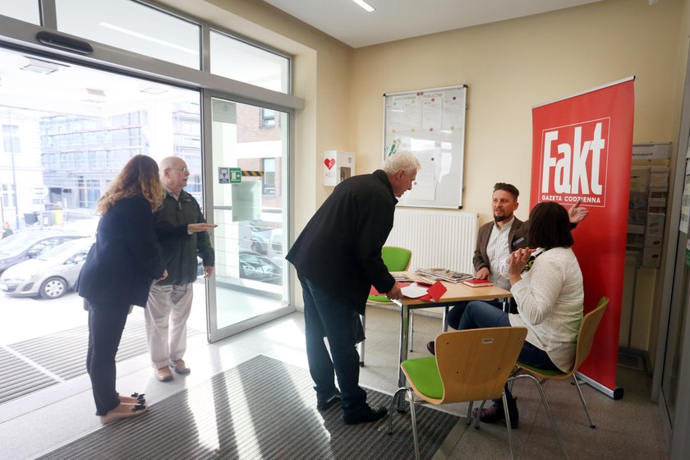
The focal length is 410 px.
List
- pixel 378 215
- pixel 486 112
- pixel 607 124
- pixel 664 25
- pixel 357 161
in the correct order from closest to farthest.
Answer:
pixel 378 215 → pixel 607 124 → pixel 664 25 → pixel 486 112 → pixel 357 161

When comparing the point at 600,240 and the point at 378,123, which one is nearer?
the point at 600,240

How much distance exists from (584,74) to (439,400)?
3314 millimetres

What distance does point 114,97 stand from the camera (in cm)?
350

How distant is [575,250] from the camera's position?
120 inches

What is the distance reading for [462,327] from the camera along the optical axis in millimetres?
2748

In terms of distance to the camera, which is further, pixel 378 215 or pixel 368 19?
pixel 368 19

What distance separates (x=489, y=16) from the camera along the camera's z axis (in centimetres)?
389

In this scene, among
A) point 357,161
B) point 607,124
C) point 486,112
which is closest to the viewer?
point 607,124

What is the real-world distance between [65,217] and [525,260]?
362 centimetres

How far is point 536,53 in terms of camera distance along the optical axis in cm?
390

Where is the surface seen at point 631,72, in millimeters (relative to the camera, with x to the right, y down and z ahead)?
(2436, -1339, 3484)

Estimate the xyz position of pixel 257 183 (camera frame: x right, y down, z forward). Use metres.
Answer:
(-0.89, -0.47, 4.16)

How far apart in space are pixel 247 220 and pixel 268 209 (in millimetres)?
325

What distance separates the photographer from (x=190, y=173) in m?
3.62

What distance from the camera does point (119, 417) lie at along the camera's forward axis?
8.25ft

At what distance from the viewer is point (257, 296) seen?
14.4 feet

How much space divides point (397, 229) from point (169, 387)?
2827mm

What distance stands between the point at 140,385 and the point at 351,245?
76.2 inches

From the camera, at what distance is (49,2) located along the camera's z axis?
2.53 m

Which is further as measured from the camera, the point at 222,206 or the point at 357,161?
the point at 357,161

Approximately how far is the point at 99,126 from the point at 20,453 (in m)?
2.52

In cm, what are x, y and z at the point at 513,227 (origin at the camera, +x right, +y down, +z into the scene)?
(128, -2, 311)
